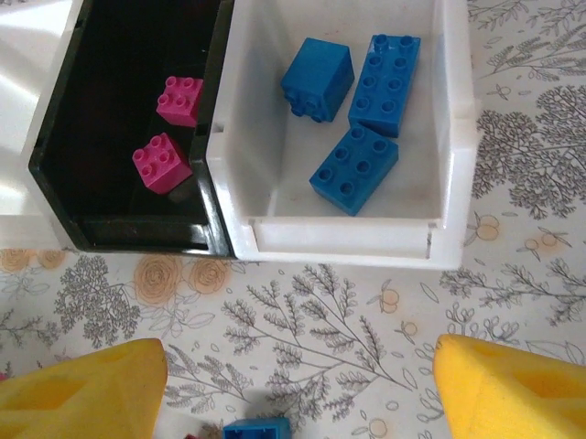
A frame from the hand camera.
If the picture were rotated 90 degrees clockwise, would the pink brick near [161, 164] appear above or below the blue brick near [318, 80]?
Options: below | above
above
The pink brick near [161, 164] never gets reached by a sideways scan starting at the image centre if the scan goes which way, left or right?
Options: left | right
right
